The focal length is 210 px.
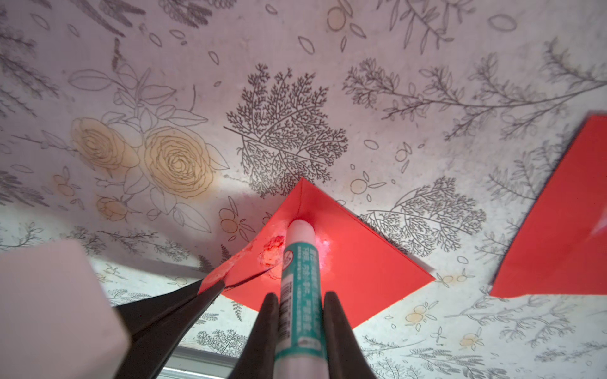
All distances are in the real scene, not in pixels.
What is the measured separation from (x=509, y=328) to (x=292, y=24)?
26.7 cm

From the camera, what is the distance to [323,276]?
0.489 feet

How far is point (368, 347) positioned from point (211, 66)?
0.223 metres

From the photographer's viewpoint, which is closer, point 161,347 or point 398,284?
point 161,347

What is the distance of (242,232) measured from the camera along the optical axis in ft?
0.458

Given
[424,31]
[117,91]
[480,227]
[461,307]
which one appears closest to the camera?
[424,31]

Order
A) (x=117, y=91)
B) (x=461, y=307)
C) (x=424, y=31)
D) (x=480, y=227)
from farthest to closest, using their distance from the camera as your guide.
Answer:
(x=461, y=307)
(x=480, y=227)
(x=117, y=91)
(x=424, y=31)

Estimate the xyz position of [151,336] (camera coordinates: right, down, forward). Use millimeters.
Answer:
(-68, 65, 98)

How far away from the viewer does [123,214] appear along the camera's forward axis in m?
0.137

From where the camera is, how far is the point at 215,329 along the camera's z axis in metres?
0.191

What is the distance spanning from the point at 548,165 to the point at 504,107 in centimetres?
4.6

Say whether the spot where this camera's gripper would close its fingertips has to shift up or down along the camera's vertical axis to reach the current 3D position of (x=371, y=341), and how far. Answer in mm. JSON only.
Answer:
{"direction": "down", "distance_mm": 72}

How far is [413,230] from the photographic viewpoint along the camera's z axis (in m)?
0.129

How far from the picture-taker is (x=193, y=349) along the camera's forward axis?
20.6 cm

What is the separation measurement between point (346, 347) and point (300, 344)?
0.014 meters

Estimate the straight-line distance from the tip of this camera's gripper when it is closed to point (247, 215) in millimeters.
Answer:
60

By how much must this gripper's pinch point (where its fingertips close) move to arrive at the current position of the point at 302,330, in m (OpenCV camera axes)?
(0.000, -0.006, -0.025)

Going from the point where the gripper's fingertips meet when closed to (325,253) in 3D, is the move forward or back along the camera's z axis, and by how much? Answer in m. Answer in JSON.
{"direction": "forward", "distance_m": 0.042}

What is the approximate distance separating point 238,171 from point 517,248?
180mm

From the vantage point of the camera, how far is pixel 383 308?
0.161 m

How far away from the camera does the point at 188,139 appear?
0.114 meters

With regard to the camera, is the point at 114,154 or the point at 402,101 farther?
the point at 114,154

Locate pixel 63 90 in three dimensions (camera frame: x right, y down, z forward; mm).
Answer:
(-118, -44, 106)

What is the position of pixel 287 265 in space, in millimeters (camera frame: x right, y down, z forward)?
(-5, 32, 93)

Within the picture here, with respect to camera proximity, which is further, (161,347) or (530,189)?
(530,189)

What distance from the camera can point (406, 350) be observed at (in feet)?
0.617

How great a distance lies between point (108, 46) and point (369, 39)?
116mm
